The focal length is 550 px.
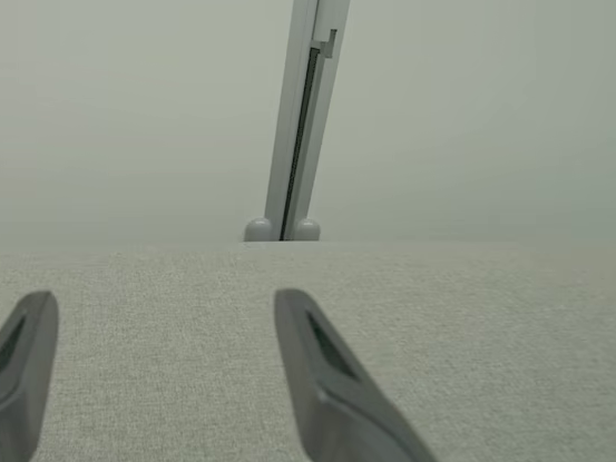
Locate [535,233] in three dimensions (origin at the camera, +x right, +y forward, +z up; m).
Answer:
(0.350, 0.967, -0.006)

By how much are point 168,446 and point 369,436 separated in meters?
0.206

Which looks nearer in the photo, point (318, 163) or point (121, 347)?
point (121, 347)

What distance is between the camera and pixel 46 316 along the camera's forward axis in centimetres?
8.8

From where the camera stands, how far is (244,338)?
1.113 feet

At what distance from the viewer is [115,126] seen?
2.303ft

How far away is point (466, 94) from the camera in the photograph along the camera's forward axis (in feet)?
2.716

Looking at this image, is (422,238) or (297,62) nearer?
(297,62)

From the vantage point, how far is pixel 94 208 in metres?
0.744

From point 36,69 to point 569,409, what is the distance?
25.34 inches

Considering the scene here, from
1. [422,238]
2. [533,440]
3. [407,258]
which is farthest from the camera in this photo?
[422,238]

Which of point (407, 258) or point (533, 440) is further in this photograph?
point (407, 258)

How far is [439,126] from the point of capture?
84.0 centimetres

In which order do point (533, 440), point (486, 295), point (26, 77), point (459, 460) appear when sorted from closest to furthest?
point (459, 460)
point (533, 440)
point (486, 295)
point (26, 77)

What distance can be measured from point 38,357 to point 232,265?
0.358m

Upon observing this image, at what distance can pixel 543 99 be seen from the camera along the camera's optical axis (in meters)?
0.865

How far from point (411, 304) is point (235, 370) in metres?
0.152

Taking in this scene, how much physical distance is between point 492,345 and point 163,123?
1.676ft

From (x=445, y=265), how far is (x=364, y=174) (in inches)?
14.74

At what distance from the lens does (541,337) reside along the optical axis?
0.396m

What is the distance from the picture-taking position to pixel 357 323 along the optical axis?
1.226 feet

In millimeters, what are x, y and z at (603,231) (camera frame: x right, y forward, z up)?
(460, 995, -3)

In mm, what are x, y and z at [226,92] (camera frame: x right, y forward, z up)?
(-108, 730, 182)
